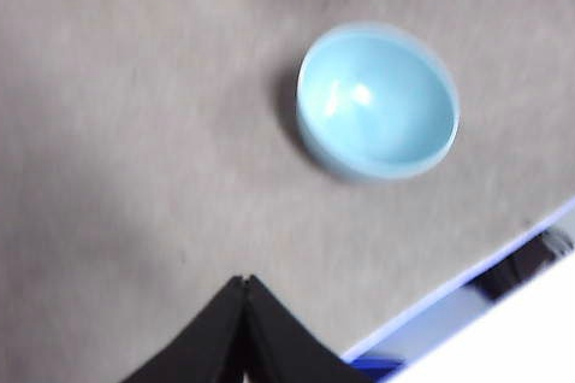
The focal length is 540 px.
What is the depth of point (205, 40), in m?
0.454
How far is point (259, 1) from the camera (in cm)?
48.1
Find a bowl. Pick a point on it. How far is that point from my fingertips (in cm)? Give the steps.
Where the fingertips would meet: pixel (247, 315), depth ≈ 12.3 cm
Bowl: pixel (377, 100), depth ≈ 44.2 cm
Ahead = object depth - fingertip depth = 44.2 - 12.3 = 31.9 cm
Right of the fingertips ≈ 10.7 cm
Down from the fingertips ≈ -9.7 cm
Total distance = √(ahead² + right² + down²) = √(31.9² + 10.7² + (-9.7)²) = 35.0 cm
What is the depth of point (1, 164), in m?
0.381
